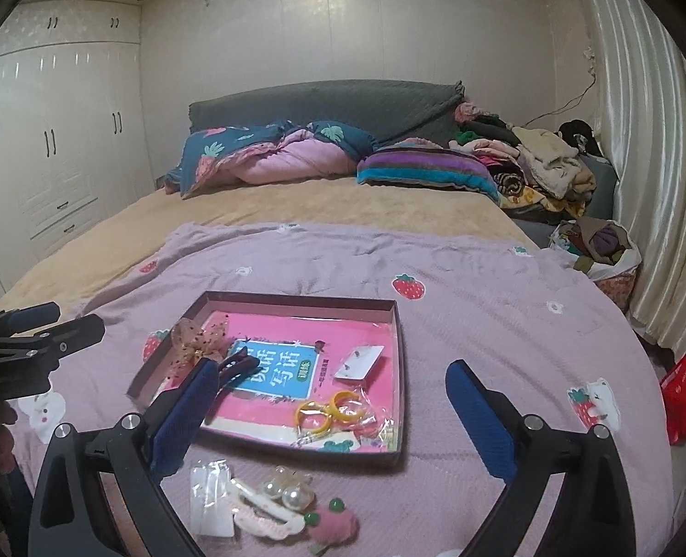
The estimated distance from the sparkly bow at (197, 341) to the bag at (335, 412) is 207mm.
The vector from the earring card at (358, 361) to the white card at (211, 497) has a length of 223mm.
Relative to the camera, the shallow box at (399, 350) sits at a depth of 314mm.
